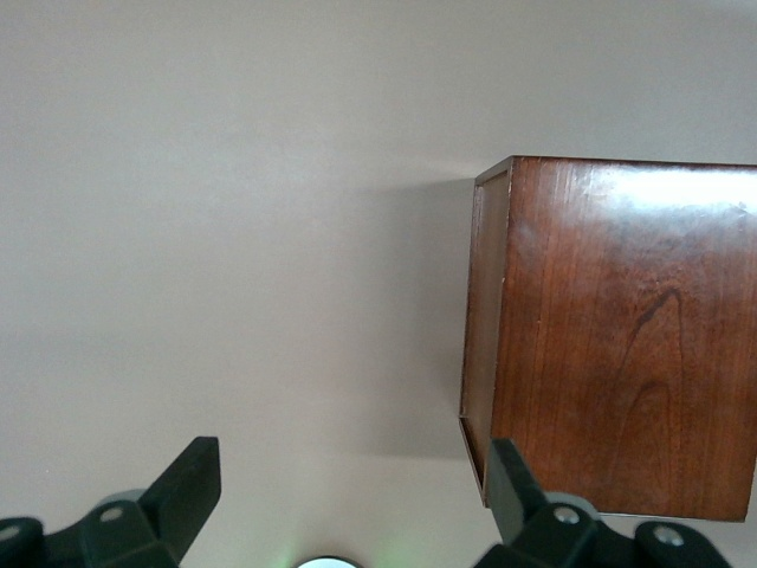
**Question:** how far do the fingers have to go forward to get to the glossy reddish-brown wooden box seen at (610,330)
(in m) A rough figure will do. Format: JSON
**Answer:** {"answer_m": 0.26}

